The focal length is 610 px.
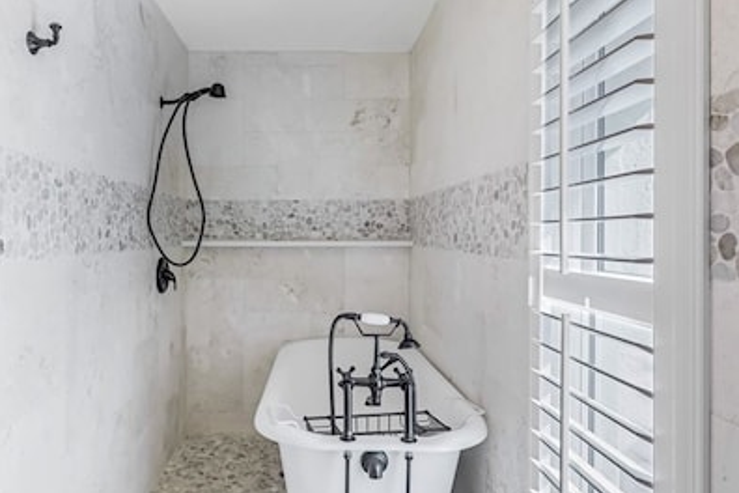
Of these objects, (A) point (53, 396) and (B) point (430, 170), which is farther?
(B) point (430, 170)

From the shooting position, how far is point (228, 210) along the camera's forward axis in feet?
12.1

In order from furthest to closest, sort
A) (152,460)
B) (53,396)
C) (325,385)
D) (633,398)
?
(325,385), (152,460), (53,396), (633,398)

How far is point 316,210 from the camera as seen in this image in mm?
3758

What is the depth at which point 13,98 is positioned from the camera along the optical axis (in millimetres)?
1470

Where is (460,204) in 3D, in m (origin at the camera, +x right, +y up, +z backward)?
(0.36, 0.17, -2.53)

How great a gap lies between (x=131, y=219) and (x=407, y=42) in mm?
1949

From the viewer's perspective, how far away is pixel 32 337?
1588mm

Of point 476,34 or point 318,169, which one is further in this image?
point 318,169

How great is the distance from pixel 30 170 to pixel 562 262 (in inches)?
54.4

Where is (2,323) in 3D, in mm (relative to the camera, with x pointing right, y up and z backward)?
(-904, -191, -1416)

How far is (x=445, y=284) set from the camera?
2856mm

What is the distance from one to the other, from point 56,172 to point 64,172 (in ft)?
0.18

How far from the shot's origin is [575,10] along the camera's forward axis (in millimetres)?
1375

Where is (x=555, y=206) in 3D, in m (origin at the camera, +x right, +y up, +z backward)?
(0.45, 0.10, -1.55)

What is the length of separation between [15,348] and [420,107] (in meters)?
2.50

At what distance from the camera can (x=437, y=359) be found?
9.78 ft

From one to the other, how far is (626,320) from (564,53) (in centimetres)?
58

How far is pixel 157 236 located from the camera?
2.98 meters

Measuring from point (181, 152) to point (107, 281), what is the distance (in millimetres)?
1495

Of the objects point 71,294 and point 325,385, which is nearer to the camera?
point 71,294

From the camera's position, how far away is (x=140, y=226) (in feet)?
8.80

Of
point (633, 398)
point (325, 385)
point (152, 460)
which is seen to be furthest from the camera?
point (325, 385)
